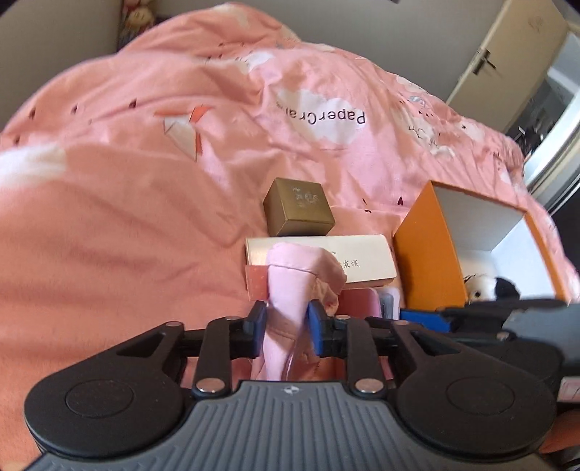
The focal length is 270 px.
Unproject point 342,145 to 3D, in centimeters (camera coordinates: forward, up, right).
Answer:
(45.1, 17.1, 9.0)

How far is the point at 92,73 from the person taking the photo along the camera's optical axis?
0.277 m

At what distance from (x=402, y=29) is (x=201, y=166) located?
2040mm

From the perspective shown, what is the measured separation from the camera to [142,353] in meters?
0.072

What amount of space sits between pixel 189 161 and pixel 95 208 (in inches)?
5.10

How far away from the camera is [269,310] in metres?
0.147

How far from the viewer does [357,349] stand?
0.078 m

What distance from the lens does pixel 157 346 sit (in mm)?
80

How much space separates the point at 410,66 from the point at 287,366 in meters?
2.238

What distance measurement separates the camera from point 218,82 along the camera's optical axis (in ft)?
1.242

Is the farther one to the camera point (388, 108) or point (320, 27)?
point (320, 27)

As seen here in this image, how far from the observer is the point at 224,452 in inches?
1.56

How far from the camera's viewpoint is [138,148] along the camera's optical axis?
21.7cm

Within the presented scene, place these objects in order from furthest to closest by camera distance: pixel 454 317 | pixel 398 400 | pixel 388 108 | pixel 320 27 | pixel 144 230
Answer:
pixel 320 27, pixel 388 108, pixel 144 230, pixel 454 317, pixel 398 400

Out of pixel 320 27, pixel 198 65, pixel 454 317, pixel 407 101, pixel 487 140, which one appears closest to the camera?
pixel 454 317

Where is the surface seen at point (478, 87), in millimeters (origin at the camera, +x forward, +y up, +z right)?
(1540, 1272, 1540)

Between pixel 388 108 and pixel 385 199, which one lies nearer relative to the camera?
pixel 385 199

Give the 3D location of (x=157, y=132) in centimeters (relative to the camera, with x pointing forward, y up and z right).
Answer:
(24.1, 11.4, -13.9)

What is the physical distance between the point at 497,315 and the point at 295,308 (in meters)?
0.128

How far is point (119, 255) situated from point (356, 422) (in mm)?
166

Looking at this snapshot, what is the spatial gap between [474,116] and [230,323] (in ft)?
8.524

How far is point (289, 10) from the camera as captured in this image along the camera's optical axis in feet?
4.389

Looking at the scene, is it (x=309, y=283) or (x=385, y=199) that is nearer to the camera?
(x=309, y=283)
